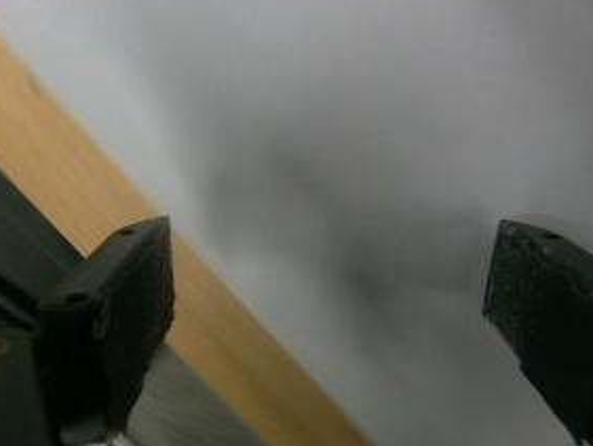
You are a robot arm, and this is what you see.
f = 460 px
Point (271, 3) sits 0.103 m from the camera.
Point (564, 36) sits 0.096 m from the camera.
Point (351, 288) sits 0.126 m from the camera.
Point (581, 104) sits 0.100 m from the camera.
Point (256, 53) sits 0.107 m from the camera.
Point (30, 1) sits 0.111 m from the camera.
